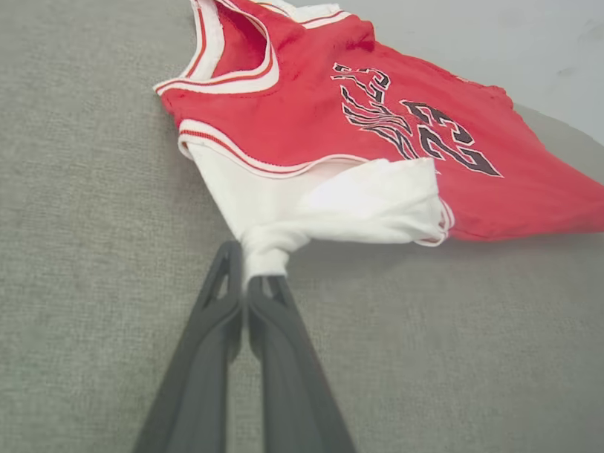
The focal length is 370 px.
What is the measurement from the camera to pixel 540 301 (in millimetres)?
295

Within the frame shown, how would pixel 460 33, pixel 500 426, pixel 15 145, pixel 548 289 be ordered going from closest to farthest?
pixel 15 145 < pixel 500 426 < pixel 548 289 < pixel 460 33

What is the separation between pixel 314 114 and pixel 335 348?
171 mm

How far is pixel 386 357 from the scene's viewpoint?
21.5 centimetres

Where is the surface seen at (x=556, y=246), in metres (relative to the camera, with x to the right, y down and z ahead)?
(0.225, 0.017, 0.342)

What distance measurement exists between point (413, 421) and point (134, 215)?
19.0 cm

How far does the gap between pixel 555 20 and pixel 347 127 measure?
2.155ft

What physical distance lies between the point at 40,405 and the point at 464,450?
0.22 metres

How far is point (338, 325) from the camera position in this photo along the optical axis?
8.29 inches

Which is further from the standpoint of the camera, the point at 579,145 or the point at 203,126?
the point at 579,145

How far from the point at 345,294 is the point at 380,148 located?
13.0 cm

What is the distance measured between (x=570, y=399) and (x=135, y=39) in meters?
0.41

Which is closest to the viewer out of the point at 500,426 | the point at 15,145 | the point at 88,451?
the point at 88,451

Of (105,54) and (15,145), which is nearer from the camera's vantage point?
(15,145)

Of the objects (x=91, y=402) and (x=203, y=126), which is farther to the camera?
(x=203, y=126)

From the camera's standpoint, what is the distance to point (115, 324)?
0.524 feet

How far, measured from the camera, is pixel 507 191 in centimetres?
33.6

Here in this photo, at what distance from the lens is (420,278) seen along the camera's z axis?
253 mm

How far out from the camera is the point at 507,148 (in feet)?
1.30

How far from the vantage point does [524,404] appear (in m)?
0.24

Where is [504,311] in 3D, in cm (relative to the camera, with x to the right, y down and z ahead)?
(14.4, 6.1, 27.3)

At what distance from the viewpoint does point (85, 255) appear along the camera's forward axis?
167mm

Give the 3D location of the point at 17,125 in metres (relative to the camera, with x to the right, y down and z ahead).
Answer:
(-0.160, -0.058, 0.185)
